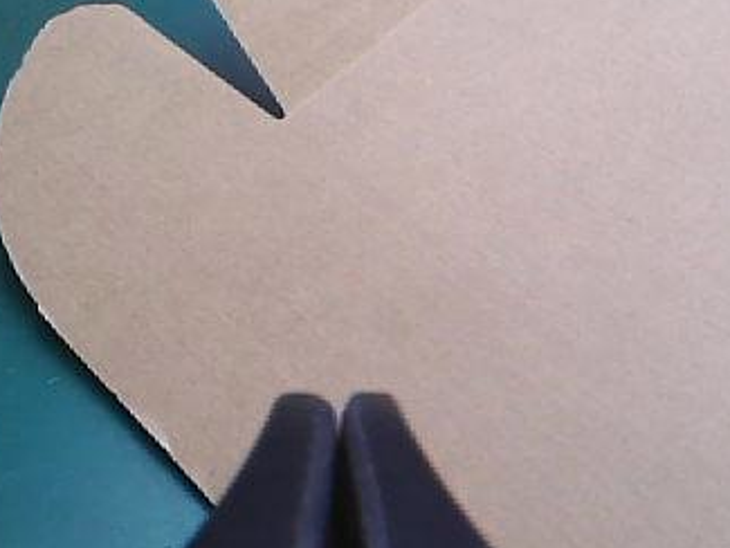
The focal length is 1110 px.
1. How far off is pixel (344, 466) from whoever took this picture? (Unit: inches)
Approximately 4.0 in.
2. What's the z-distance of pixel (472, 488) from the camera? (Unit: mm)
Around 277 mm.
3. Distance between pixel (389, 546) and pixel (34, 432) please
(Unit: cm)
About 23.6 cm apart.
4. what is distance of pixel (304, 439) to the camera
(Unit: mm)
107 mm or so.
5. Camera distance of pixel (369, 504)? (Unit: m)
Somewhere near 0.096 m.
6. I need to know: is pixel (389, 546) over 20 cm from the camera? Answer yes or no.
no
